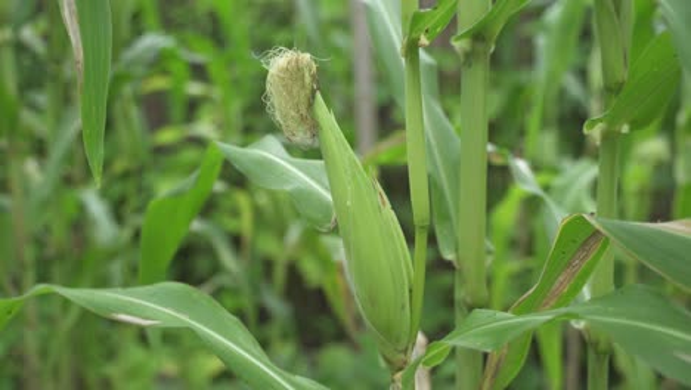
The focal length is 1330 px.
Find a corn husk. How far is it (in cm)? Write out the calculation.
Pixel: (368, 244)
Opposite edges: (318, 93), (403, 365)
Apparent size = sqrt((403 - 318)**2 + (365 - 93)**2) = 285 px
Physical size ~ 21.0 cm
Distance from the camera = focal length * physical size / apparent size = 1330 * 21.0 / 285 = 98.0 cm
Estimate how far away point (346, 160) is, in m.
0.973
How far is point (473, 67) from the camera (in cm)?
102.3
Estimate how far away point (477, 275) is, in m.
1.053
